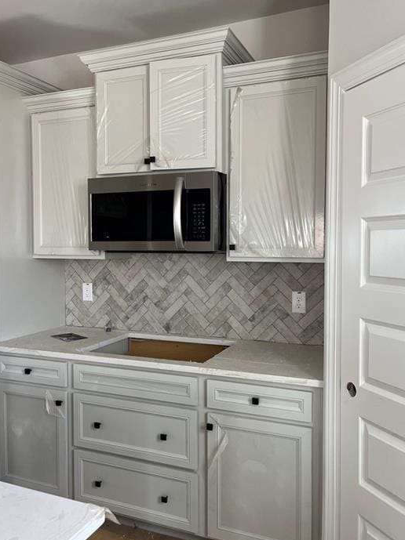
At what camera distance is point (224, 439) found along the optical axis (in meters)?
2.12

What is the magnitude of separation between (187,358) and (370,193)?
1.56 meters

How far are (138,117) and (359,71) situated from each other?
1.23 m

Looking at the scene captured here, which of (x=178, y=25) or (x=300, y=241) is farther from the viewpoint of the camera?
(x=178, y=25)

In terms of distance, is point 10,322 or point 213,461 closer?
point 213,461

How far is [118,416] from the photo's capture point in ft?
7.73

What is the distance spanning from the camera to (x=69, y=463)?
2.49 metres

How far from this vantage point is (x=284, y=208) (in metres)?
2.25

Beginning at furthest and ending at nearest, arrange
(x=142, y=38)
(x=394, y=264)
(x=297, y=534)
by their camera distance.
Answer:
1. (x=142, y=38)
2. (x=297, y=534)
3. (x=394, y=264)

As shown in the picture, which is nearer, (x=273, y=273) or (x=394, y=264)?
(x=394, y=264)

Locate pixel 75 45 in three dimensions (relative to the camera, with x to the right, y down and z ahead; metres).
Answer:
(-0.83, -1.47, 3.01)

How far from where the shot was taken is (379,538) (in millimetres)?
1644

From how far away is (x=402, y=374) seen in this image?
152 centimetres

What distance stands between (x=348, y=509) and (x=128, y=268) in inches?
72.9

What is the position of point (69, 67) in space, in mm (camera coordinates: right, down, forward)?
(-917, -1397, 3182)

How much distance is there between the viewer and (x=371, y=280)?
5.43 feet

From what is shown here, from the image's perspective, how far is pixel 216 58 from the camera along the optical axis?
7.47 feet

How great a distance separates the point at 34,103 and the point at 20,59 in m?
0.67

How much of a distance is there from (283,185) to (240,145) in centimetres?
31

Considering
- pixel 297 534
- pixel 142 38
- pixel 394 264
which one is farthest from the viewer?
pixel 142 38

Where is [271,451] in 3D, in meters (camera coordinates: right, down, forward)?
(0.31, 0.80, 2.04)

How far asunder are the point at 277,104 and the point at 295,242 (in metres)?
0.68

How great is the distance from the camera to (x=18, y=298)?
2851 mm
